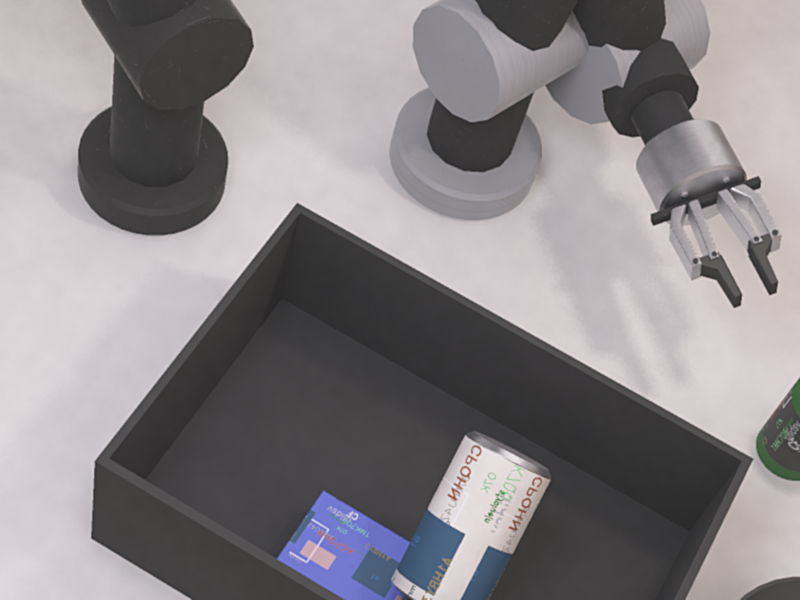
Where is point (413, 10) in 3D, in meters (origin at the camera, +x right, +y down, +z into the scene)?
(0.012, -0.266, 1.516)

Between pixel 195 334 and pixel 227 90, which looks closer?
pixel 195 334

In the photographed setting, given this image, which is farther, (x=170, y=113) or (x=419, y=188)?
(x=419, y=188)

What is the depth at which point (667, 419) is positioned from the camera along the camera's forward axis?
117.5 centimetres

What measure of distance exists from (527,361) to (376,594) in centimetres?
20.3

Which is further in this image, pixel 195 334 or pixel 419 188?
pixel 419 188

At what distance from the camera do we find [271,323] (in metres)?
1.299

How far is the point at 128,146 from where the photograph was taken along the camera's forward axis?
1278mm

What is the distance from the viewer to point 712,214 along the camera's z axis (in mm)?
1289

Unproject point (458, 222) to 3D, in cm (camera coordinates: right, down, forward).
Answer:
(4.9, -6.5, 139.0)

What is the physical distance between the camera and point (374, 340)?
1291 mm

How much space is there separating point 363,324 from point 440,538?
229 millimetres

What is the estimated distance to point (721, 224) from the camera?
1.440 meters

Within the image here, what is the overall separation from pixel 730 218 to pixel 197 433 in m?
0.434

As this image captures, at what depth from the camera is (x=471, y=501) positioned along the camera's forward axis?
110.7 cm

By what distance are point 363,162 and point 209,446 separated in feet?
1.013

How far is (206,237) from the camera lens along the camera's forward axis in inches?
52.64
